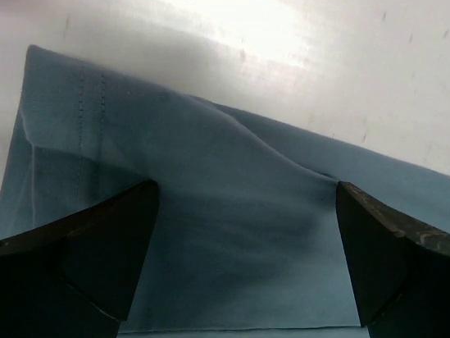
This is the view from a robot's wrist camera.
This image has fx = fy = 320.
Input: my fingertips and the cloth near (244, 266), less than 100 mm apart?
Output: Yes
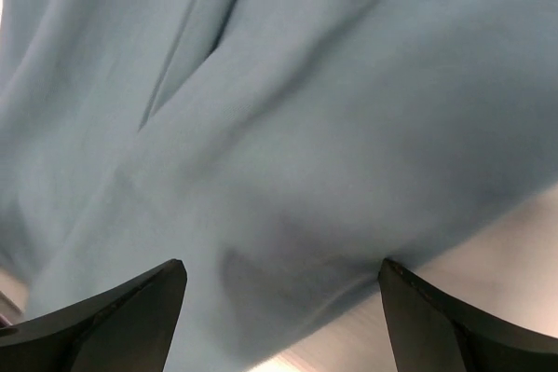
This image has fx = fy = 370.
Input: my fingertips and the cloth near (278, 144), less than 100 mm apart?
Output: Yes
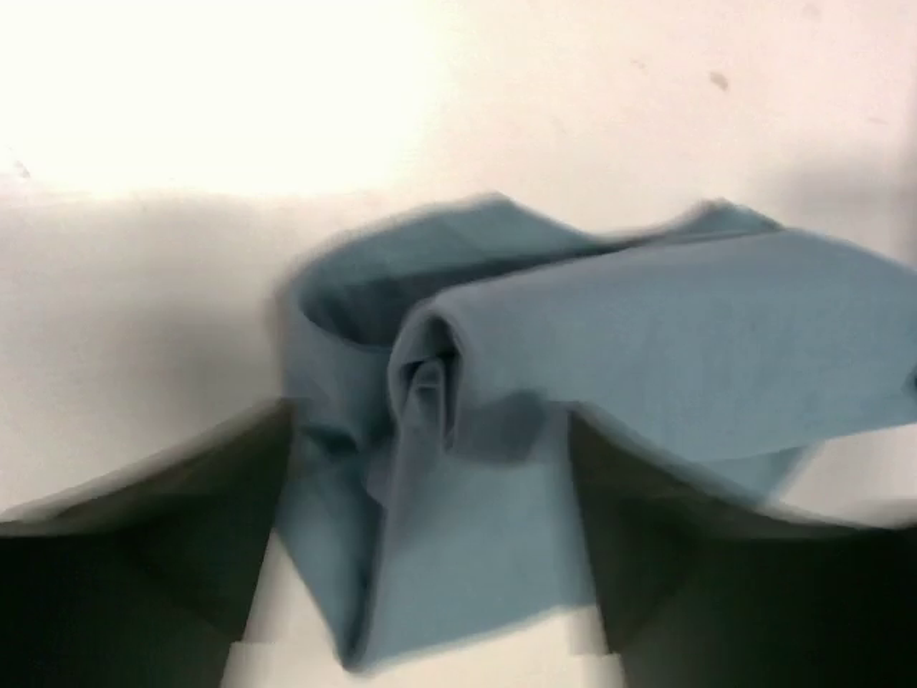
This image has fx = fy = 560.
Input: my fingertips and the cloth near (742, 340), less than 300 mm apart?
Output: Yes
